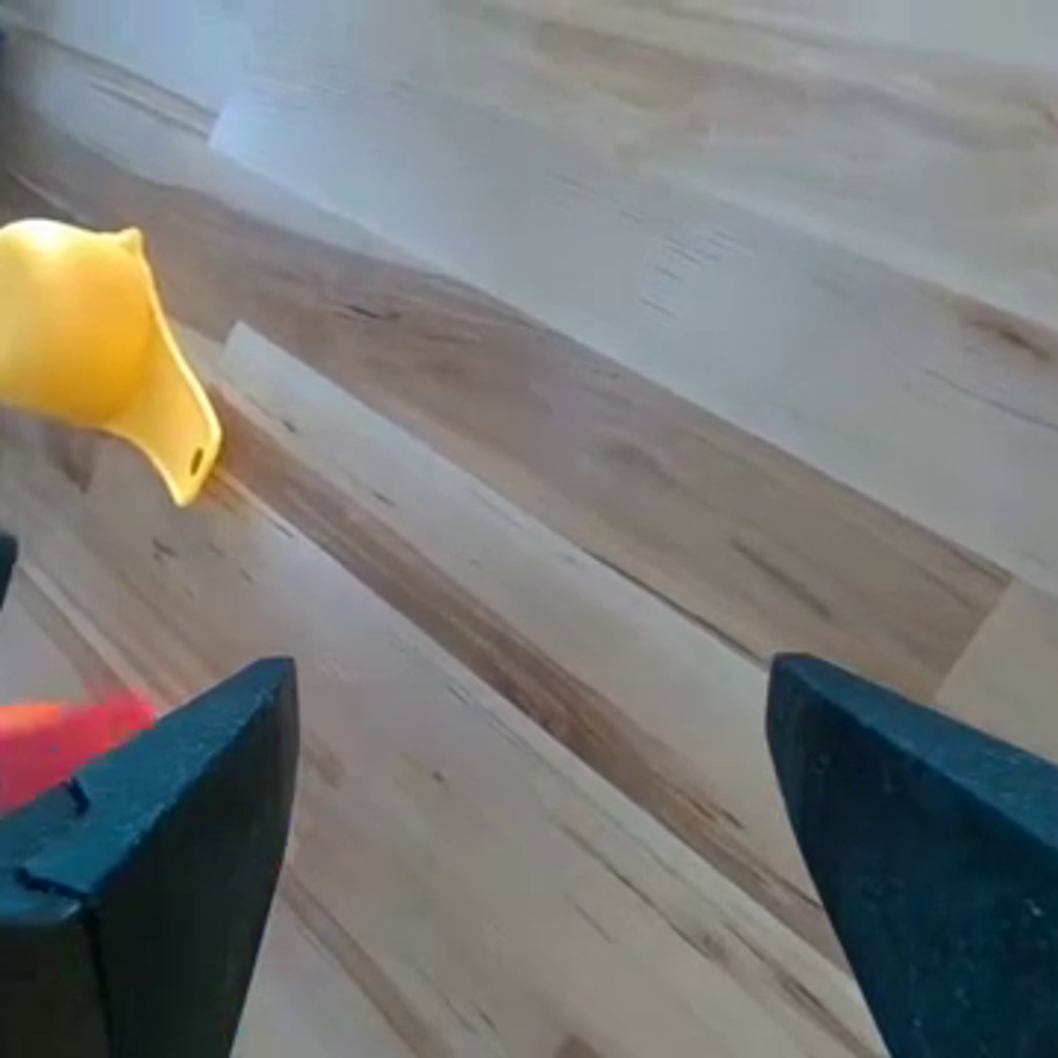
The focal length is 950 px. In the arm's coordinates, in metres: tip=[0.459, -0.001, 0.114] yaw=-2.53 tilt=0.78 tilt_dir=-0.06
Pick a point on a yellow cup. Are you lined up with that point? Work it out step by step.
Yellow cup: pixel (66, 336)
Where the gripper would land, going straight down: (839, 656)
Error right in the picture ~ -0.231 m
Error up in the picture ~ 0.101 m
Picture right, in the arm's axes = (cos(yaw), sin(yaw)) = (cos(-2.53), sin(-2.53)) = (-0.819, -0.574)
Picture up, in the arm's axes = (-sin(yaw), cos(yaw)) = (0.574, -0.819)
Move = error right * picture right + error up * picture up = -0.231 * (-0.819, -0.574) + 0.101 * (0.574, -0.819) = (0.247, 0.050) m
Target = tip + move = (0.459, -0.001) + (0.247, 0.050) = (0.706, 0.049) m
Length of the move = sqrt(0.247**2 + 0.050**2) = 0.252 m
Lined up (within 0.02 m)? 0.252 >= 0.02, so no
